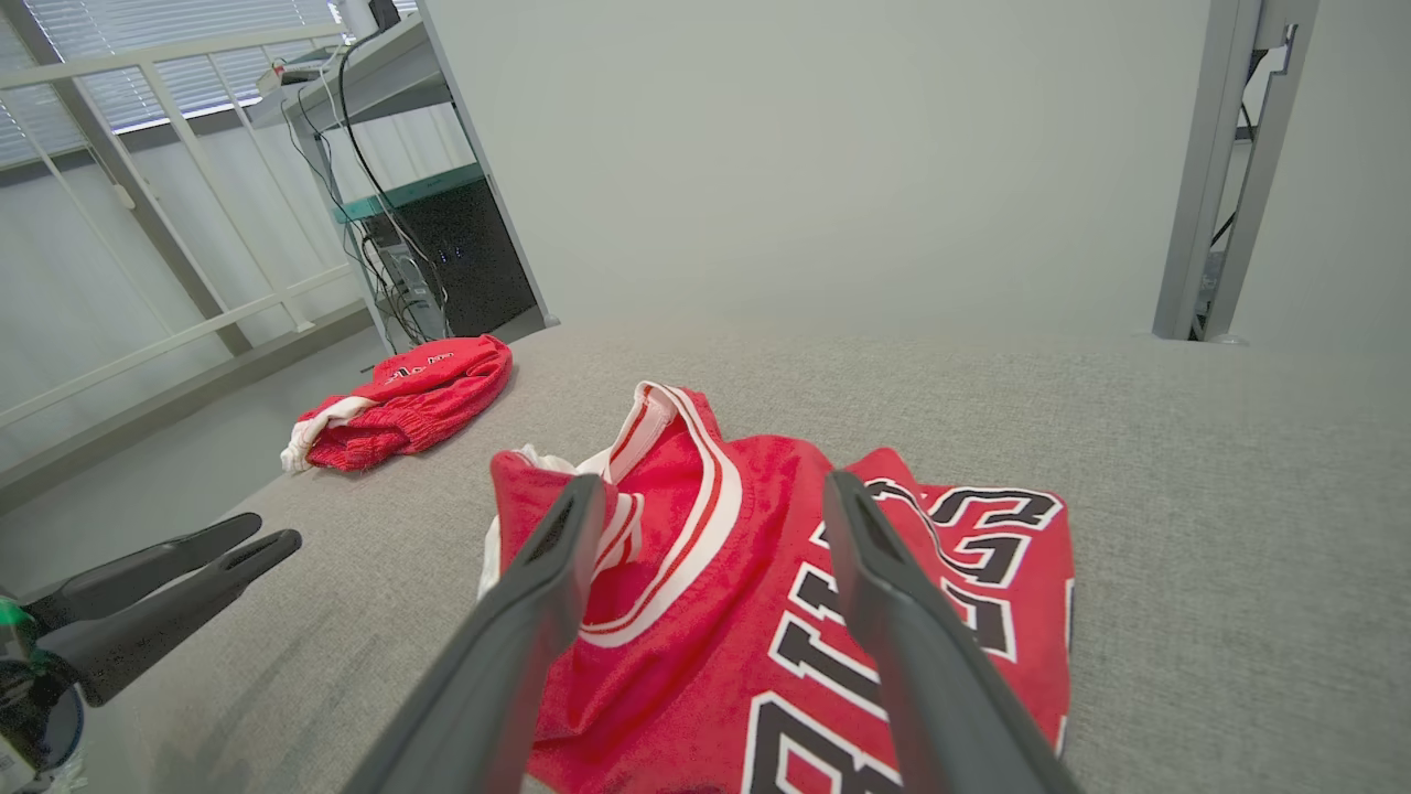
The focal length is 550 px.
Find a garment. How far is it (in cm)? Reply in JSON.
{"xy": [409, 411], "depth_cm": 39.0}
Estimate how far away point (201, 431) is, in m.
1.563
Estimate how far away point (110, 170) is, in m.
1.364
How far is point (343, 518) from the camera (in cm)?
35.4
